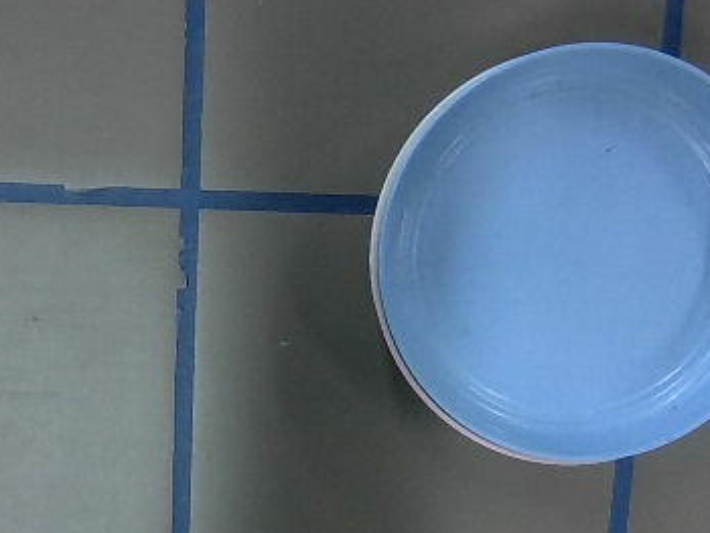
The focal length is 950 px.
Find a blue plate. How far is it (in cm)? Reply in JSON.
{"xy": [585, 240], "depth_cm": 50.0}
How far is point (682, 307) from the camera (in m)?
0.508
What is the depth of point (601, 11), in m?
0.482
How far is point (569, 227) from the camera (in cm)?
49.8
